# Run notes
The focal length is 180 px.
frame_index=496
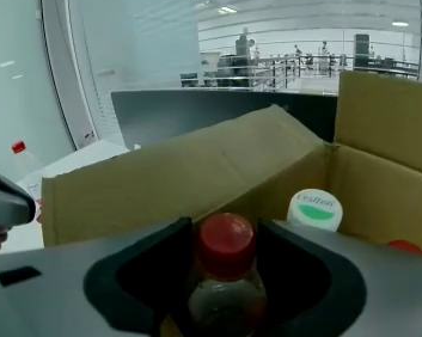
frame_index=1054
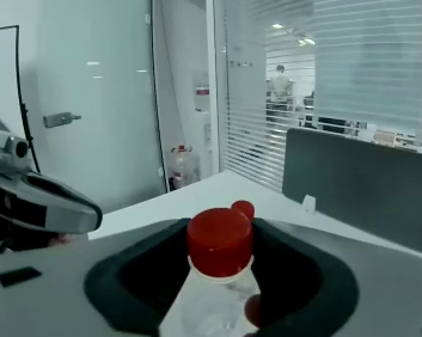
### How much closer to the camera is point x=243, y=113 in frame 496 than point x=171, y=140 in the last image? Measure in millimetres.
1590 mm.

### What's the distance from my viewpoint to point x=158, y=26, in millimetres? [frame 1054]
1426 mm.

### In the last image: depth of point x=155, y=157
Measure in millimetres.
1665 mm.

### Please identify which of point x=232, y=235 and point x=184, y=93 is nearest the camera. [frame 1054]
Point x=232, y=235.

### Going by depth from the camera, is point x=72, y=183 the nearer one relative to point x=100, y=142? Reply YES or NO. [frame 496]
YES.

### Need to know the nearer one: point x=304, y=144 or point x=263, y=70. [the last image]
Point x=304, y=144.

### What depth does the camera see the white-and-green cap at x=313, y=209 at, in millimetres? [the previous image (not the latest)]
99 mm.

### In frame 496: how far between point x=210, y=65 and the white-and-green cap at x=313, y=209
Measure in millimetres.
424 mm.

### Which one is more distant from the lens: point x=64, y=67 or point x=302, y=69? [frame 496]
Point x=64, y=67.

